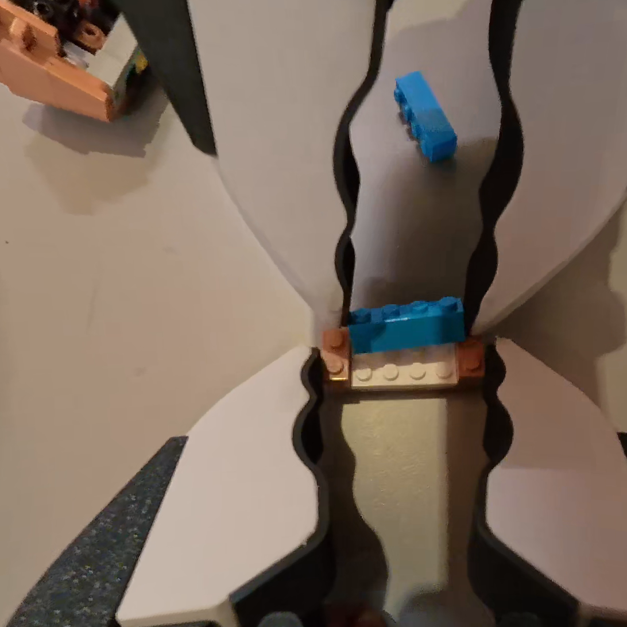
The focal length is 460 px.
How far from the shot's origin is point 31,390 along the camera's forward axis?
171 mm

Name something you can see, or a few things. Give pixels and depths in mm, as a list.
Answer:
- blue brick (407, 326): 129 mm

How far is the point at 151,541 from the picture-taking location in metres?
0.073

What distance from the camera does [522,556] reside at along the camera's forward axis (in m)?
0.058

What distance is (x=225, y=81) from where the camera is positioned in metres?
0.084

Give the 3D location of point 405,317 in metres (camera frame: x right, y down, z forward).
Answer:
(0.028, 0.002, 0.130)

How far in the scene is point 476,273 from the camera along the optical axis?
0.358 ft

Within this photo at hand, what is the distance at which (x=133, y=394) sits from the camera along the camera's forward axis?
0.163m

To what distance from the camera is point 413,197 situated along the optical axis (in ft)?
0.558

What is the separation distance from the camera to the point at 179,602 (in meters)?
0.062

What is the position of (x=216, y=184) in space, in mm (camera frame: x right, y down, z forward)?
(-31, -44, 189)
